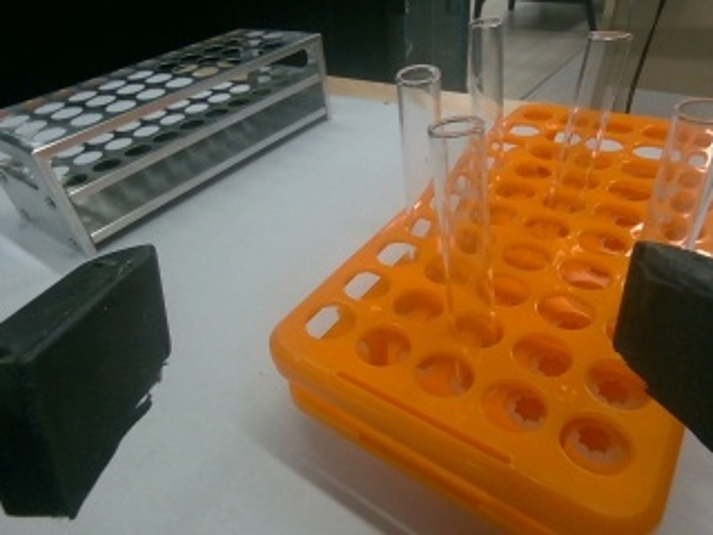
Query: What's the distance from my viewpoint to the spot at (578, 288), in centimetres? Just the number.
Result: 17.5
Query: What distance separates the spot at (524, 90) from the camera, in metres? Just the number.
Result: 2.450
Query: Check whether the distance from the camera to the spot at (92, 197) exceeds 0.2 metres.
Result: Yep
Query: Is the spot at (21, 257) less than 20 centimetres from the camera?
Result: Nope
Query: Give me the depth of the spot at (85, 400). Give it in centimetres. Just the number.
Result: 6.8
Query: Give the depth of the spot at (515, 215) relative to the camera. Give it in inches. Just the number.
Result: 8.4
